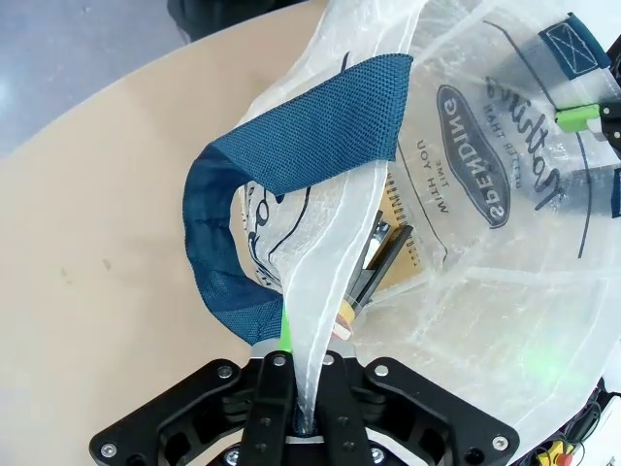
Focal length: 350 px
| the point at <566, 352> camera range | 15 centimetres |
| distance from the point at <86, 296> to the point at <566, 352> | 43 centimetres |
| the point at <86, 296> depth | 33 centimetres |
| real distance the point at <447, 348> to the point at <449, 160> | 17 centimetres |
| the point at <449, 160> depth from viewpoint | 30 centimetres |
